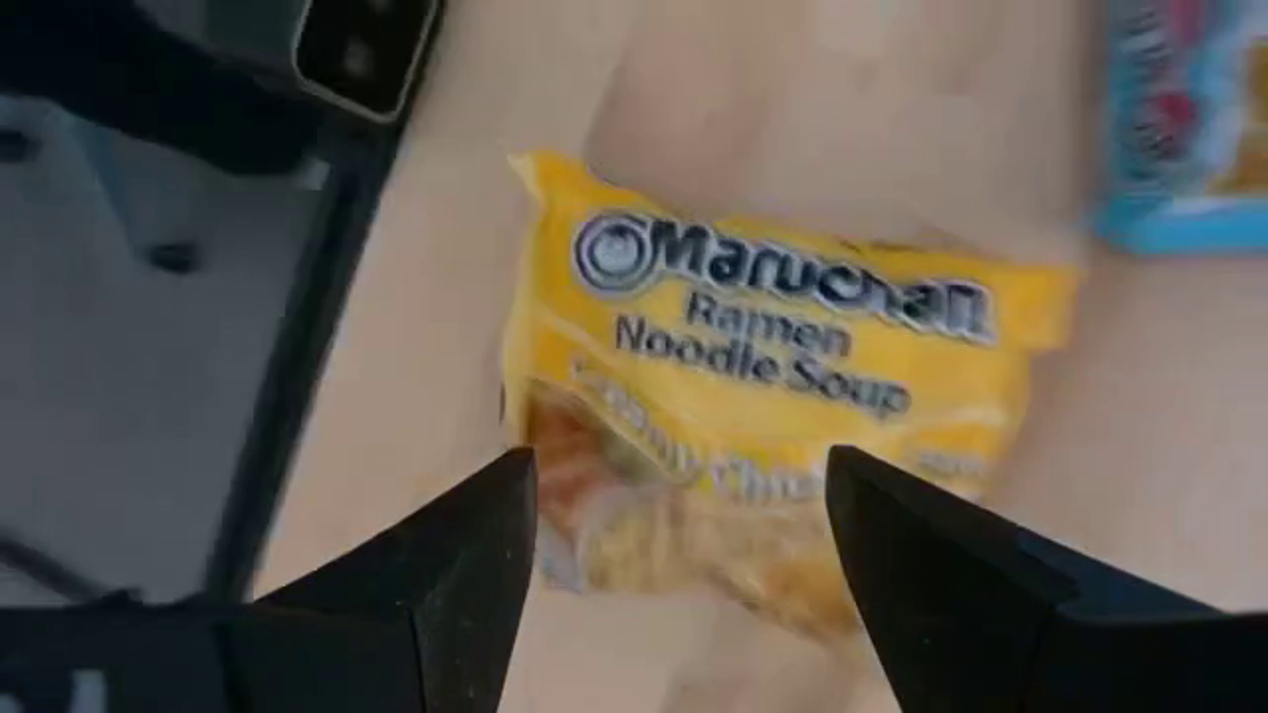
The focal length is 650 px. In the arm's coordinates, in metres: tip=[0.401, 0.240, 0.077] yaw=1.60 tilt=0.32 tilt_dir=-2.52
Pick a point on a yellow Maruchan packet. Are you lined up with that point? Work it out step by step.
Yellow Maruchan packet: pixel (781, 428)
Spot straight below the gripper: (707, 423)
Gap right in the image ≈ 0.017 m
Gap up in the image ≈ 0.000 m
Image right, in the arm's axes = (cos(yaw), sin(yaw)) = (cos(1.60), sin(1.60)) = (-0.029, 1.000)
Image up, in the arm's axes = (-sin(yaw), cos(yaw)) = (-1.000, -0.029)
Move = gap right × image right + gap up × image up = 0.017 × (-0.029, 1.000) + 0.000 × (-1.000, -0.029) = (0.000, 0.017) m
Goal = tip + move = (0.401, 0.240) + (0.000, 0.017) = (0.401, 0.257) m
Distance to move = √(0.000² + 0.017²) = 0.017 m
Lined up (within 0.02 m)? 0.017 < 0.02, so yes
